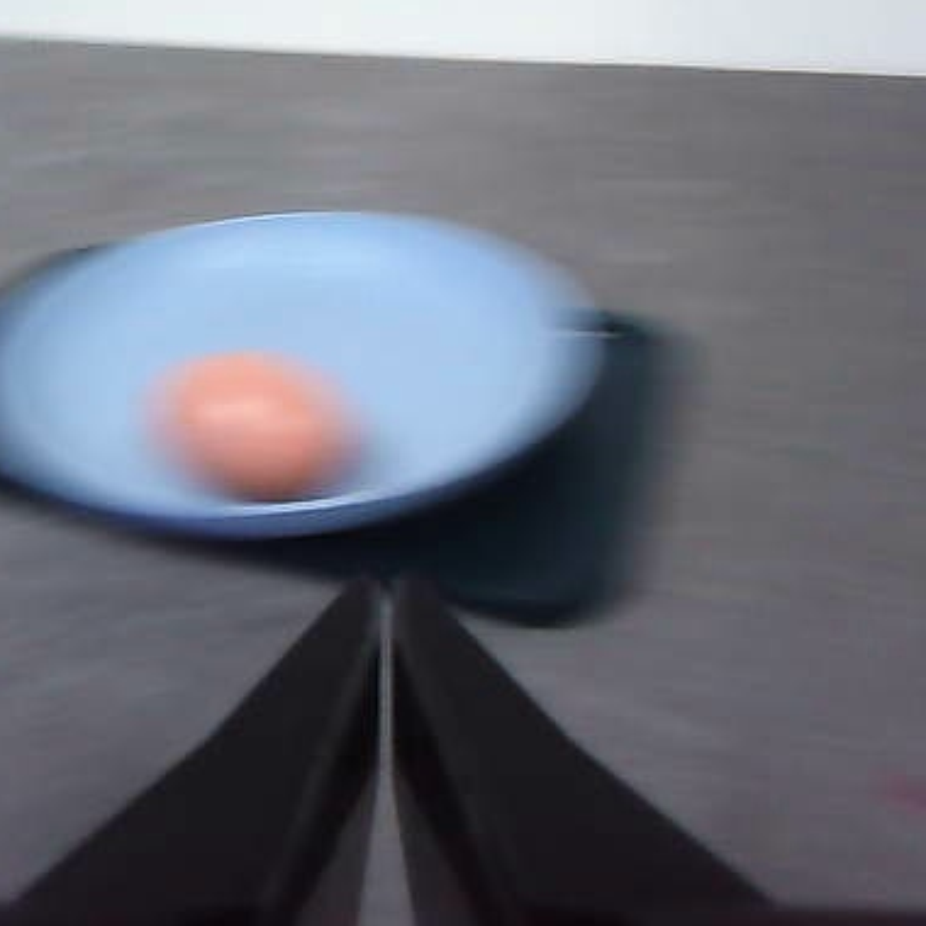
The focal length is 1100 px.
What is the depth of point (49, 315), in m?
0.400
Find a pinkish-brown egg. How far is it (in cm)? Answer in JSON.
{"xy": [249, 420], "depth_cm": 31.9}
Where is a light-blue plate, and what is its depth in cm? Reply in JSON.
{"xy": [449, 339], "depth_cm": 40.1}
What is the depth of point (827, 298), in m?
0.441
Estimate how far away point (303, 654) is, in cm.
10.2
